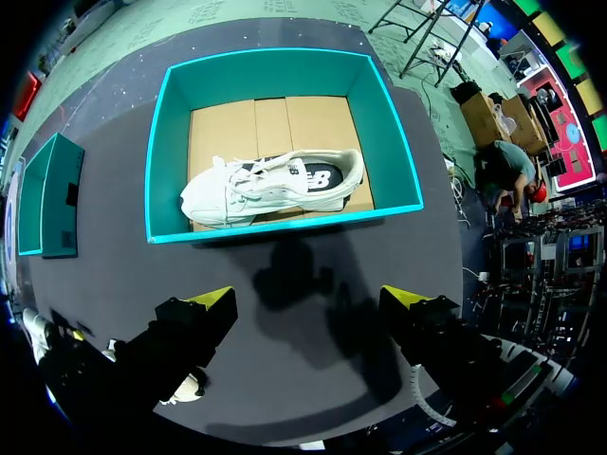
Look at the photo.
the spot at (241, 336) distance from lens ... 32 cm
closer to viewer the spot at (171, 153) vs the spot at (316, 133) ... The spot at (171, 153)
nearer to lens (the spot at (395, 151) / the spot at (192, 163)) ... The spot at (395, 151)
the spot at (330, 234) camera distance ... 37 cm
